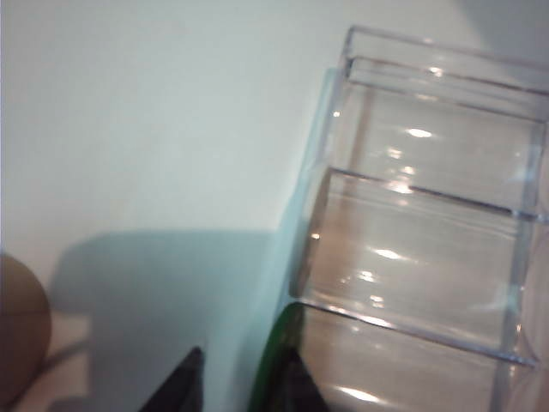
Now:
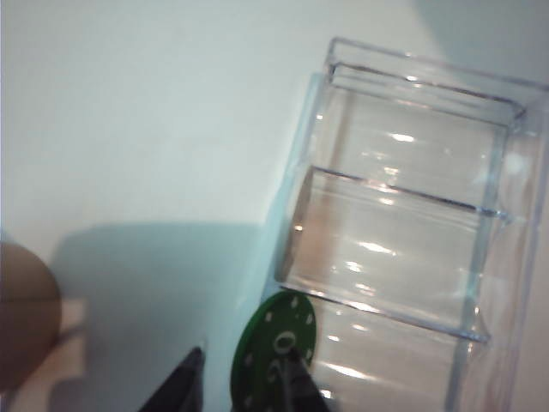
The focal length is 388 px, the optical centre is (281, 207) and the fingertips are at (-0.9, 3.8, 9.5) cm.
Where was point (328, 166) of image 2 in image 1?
[346, 168]
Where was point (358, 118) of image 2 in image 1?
[379, 115]
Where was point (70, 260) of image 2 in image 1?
[67, 273]
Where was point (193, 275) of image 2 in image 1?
[200, 288]
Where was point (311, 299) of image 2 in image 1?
[329, 315]
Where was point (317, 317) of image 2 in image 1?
[336, 336]
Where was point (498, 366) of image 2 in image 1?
[545, 393]
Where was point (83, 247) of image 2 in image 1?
[82, 259]
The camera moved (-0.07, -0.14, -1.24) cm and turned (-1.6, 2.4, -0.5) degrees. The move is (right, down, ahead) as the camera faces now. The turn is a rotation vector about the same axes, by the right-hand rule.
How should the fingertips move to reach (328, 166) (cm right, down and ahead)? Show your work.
In image 1: (346, 168)
Lens distortion: small
With the camera's turn undone = (346, 168) rotated by (1.6, -2.4, 0.5) degrees = (330, 158)
Parallax in y = 158 - 166 = -8 px, too small to triangulate
Depth ≈ 14.7 cm
Right of the camera = (x - centre x) × depth / focal length = (328 - 281) × 14.7 / 388 = 1.8 cm
Down from the camera = (y - centre y) × depth / focal length = (166 - 207) × 14.7 / 388 = -1.6 cm
From the fingertips = (right, down, depth) - fingertips = (1.8, -1.6, 14.7) - (-0.9, 3.8, 9.5) = (2.7, -5.4, 5.2) cm
If I closed now, would that point be between the fingertips? no
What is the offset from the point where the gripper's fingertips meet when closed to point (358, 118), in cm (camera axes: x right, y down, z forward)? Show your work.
In image 1: (379, 115)
Lens distortion: small, but there's too little parallax to triangulate reliably
Depth ≈ 15.0 cm
Right of the camera = (x - centre x) × depth / focal length = (358 - 281) × 15.0 / 388 = 3.0 cm
Down from the camera = (y - centre y) × depth / focal length = (118 - 207) × 15.0 / 388 = -3.4 cm
From the fingertips = (right, down, depth) - fingertips = (3.0, -3.4, 15.0) - (-0.9, 3.8, 9.5) = (3.9, -7.2, 5.5) cm
If I closed now, would that point be between the fingertips? no
